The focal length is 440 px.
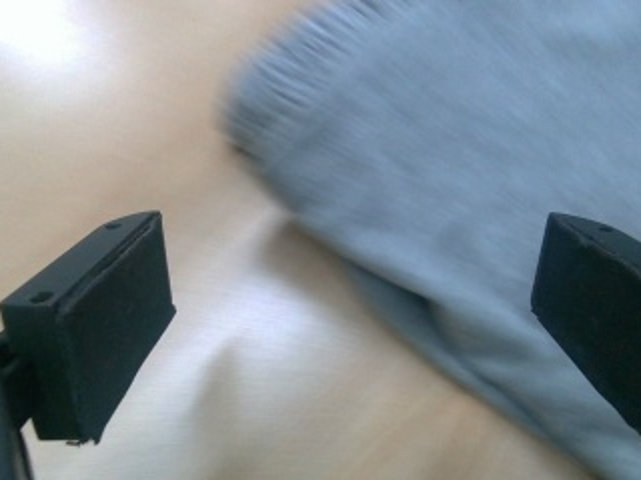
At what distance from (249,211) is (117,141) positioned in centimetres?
6.4

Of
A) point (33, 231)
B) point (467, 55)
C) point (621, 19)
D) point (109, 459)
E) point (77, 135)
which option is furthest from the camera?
point (621, 19)

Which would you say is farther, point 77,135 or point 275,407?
point 77,135

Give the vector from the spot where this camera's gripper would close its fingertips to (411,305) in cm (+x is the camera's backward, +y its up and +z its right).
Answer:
(-3.5, -2.0, 2.0)

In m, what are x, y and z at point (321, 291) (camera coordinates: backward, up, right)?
(-0.148, -0.017, 0.000)

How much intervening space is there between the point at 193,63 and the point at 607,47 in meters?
0.201

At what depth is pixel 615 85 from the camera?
20.2 centimetres

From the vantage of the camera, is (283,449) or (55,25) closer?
(283,449)

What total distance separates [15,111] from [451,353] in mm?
196

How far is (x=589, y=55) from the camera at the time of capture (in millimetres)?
209

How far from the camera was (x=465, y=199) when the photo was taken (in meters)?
0.167

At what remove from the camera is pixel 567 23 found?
218mm

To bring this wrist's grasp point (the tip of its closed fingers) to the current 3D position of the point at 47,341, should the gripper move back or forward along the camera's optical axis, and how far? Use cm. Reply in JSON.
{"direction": "back", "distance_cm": 4.7}

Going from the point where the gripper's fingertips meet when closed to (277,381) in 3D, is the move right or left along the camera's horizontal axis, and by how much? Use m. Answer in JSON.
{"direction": "left", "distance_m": 0.024}

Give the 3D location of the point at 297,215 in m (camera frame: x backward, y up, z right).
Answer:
(-0.160, 0.009, -0.008)

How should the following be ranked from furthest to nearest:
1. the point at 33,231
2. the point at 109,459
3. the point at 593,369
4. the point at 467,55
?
the point at 467,55
the point at 33,231
the point at 109,459
the point at 593,369

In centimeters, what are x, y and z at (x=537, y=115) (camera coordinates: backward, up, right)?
(-19.0, 5.5, 9.6)

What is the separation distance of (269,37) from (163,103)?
0.062 m

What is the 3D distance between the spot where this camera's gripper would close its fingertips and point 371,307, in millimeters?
41

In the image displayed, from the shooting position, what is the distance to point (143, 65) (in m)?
0.196

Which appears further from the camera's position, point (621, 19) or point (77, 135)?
point (621, 19)

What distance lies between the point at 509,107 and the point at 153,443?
0.618 ft

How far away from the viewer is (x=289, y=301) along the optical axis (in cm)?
14.6

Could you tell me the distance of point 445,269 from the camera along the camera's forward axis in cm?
15.2

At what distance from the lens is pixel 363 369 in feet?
0.446

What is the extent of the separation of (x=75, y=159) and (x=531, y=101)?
195 millimetres

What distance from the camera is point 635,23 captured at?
8.69 inches
